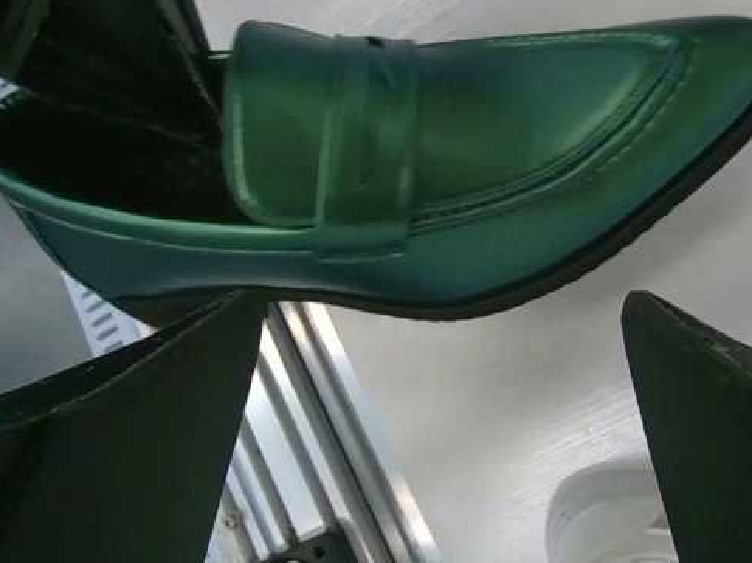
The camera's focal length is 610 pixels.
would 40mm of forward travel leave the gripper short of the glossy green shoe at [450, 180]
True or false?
true
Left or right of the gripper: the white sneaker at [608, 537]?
right
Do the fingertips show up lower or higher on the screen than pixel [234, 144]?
lower
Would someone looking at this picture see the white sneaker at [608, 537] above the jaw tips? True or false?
false
